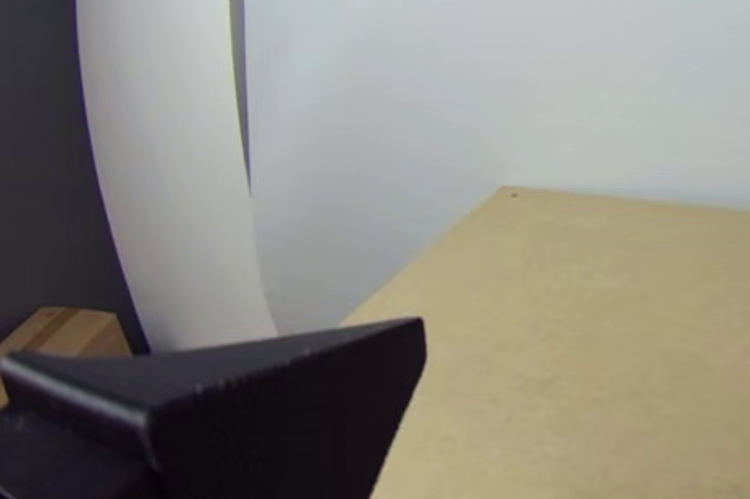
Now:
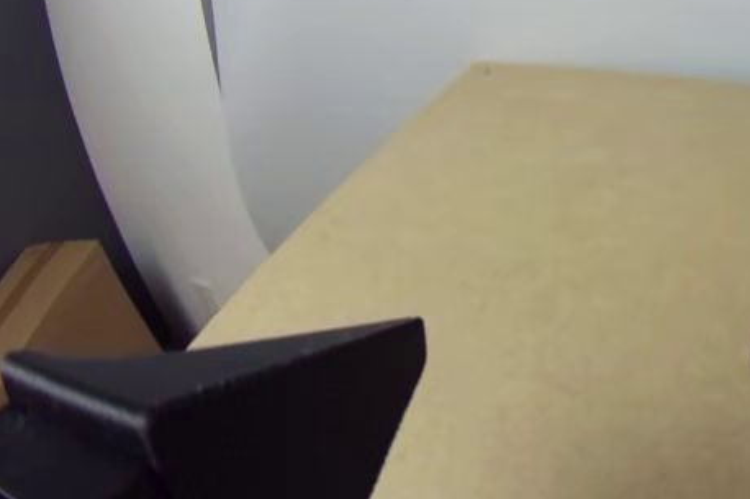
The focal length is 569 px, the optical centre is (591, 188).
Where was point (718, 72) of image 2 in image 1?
[734, 201]
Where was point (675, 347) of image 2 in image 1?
[689, 458]
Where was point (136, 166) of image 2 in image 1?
[159, 248]
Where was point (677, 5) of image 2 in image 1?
[696, 136]
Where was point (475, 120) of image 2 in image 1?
[502, 241]
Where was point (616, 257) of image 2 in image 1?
[635, 376]
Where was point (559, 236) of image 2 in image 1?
[581, 355]
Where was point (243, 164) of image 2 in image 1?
[267, 262]
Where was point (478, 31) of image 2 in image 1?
[506, 155]
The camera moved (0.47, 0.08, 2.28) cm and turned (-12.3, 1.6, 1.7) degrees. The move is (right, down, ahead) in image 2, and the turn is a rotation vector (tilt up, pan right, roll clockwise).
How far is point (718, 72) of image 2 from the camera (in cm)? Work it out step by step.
In image 1: (734, 201)
Lens distortion: small
With the camera's turn undone = (734, 201) rotated by (12.3, -1.6, -1.7) degrees = (718, 74)
Shift in y = 74 - 72 = 2 px, too small to triangulate
Estimated depth ≈ 53.8 cm
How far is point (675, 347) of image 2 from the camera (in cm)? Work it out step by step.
In image 1: (689, 458)
Lens distortion: too large to triangulate
Estimated depth ≈ 24.8 cm
